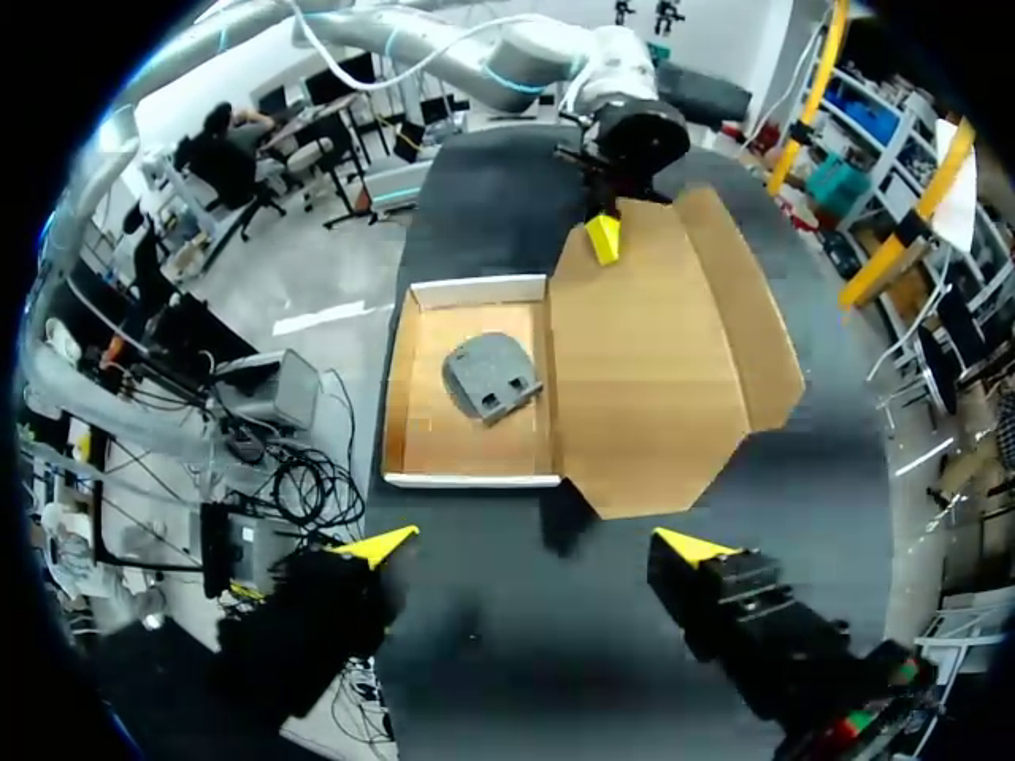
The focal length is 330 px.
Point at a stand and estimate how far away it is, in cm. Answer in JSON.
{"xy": [490, 374], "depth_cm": 29.9}
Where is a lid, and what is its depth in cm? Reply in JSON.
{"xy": [665, 359], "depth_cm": 19.3}
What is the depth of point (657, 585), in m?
0.090
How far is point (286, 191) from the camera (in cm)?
175.4
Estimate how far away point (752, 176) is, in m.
0.500
